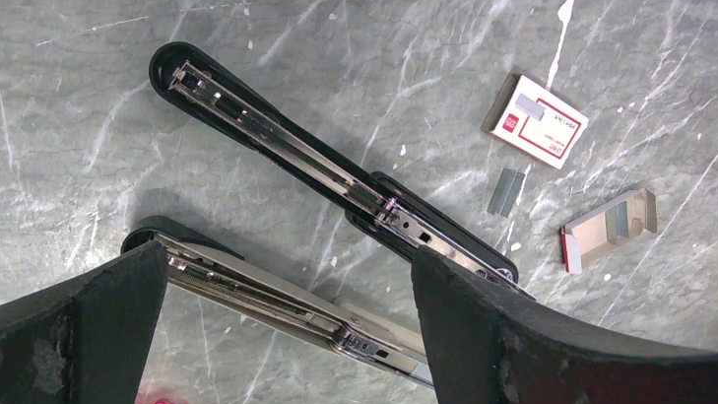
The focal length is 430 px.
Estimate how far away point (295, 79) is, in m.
0.230
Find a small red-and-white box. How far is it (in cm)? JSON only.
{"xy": [534, 121], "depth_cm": 27.0}
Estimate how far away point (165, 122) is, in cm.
21.9
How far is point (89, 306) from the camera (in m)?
0.096
